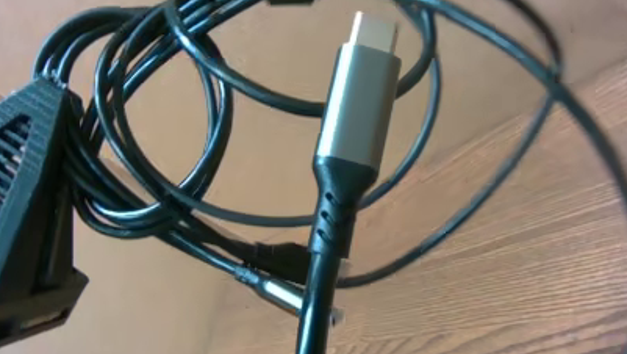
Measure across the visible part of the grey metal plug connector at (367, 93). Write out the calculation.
Real size ≈ 1.2 cm
Edge pixels: (331, 86), (393, 99)
Apparent size = √((393 - 331)² + (99 - 86)²) = 63 px
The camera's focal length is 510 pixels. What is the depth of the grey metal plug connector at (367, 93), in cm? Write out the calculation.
Distance from the camera = focal length · real size / apparent size = 510 · 1.2 / 63 = 9.7 cm
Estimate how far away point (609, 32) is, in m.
0.467
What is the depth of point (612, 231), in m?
0.405
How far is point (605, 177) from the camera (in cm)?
43.6
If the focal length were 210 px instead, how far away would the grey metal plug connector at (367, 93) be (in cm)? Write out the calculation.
Distance from the camera = focal length · real size / apparent size = 210 · 1.2 / 63 = 4.0 cm
